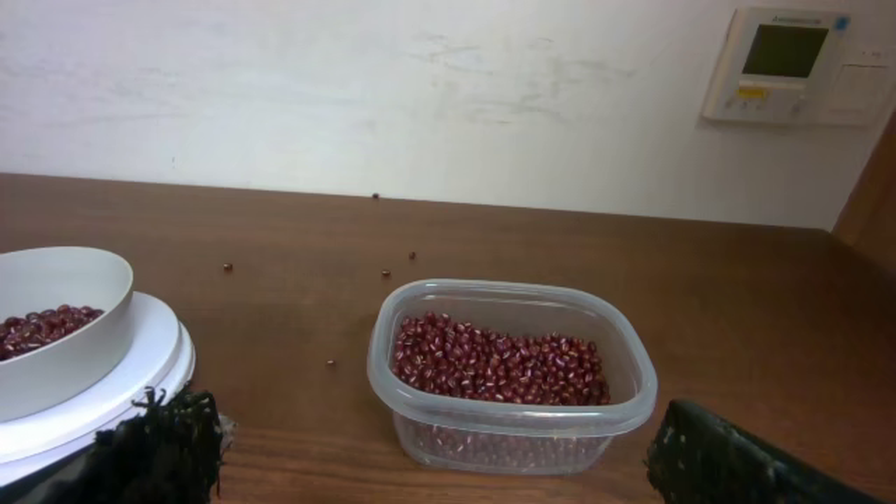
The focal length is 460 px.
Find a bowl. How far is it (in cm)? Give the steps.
Position in the image: (468, 434)
Edges: (367, 368), (657, 389)
Size in the image = sqrt((657 - 367)^2 + (389 - 368)^2) = 291 px
True size: about 15.6 cm
Distance from the camera = focal length * true size / size in the image = 460 * 15.6 / 291 = 24.7 cm
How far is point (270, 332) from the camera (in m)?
0.370
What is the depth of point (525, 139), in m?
0.589
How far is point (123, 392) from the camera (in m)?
0.262
